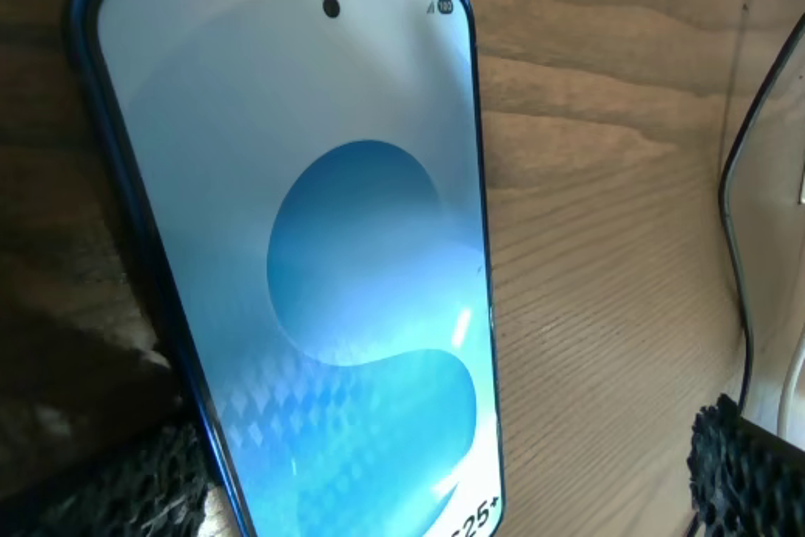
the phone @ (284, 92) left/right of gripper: Left
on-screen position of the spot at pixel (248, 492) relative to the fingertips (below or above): Below
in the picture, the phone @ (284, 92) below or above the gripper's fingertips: Above
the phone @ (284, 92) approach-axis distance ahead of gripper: 2.3 cm
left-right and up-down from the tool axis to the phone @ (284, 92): Left by 2.9 cm / up by 5.9 cm
